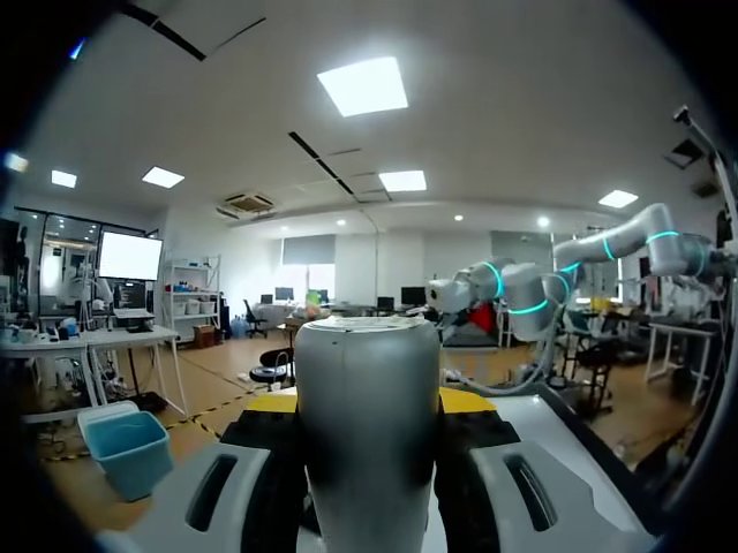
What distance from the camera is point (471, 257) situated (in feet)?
15.286

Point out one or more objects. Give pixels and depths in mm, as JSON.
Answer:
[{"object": "probe", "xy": [367, 462], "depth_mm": 66}]

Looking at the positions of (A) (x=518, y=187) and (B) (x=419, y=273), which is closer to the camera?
(A) (x=518, y=187)

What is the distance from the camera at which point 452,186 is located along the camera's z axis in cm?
325.9

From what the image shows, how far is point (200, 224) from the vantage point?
3.904 metres

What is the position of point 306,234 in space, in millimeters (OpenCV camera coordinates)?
(-1564, -1158, 5337)

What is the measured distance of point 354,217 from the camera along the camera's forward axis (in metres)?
4.479

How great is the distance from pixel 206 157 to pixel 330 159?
155.3 cm

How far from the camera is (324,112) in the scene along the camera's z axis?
1.738 metres

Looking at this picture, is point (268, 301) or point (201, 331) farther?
point (268, 301)

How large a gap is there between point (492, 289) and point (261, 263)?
5.798m

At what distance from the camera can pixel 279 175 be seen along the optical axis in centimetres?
290.8

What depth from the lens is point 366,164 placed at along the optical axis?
2.763 metres

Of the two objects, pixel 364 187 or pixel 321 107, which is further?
pixel 364 187

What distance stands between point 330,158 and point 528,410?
2944 mm

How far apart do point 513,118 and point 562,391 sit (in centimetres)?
242.3

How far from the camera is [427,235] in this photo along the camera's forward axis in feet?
15.934

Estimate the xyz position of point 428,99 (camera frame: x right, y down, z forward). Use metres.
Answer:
(0.445, -1.544, 1.561)
